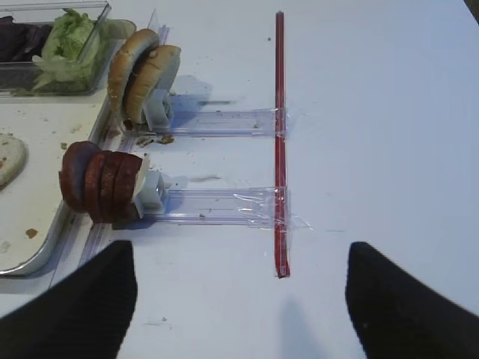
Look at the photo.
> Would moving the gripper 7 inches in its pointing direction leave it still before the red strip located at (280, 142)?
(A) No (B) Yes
(B)
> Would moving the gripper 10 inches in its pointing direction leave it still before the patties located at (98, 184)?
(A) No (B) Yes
(A)
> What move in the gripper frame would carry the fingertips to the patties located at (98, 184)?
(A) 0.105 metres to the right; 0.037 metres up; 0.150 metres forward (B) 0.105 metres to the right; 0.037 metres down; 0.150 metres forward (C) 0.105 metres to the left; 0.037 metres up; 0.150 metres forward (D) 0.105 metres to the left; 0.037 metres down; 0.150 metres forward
(D)
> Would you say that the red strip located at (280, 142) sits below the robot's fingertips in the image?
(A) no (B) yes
(A)
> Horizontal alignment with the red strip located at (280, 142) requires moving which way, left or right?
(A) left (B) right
(B)
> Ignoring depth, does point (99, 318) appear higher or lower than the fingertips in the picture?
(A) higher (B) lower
(B)
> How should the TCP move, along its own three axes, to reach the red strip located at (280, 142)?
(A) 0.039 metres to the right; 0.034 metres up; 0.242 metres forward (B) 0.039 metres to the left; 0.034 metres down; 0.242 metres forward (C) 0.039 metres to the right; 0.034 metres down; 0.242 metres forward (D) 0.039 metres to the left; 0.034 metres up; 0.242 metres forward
(C)
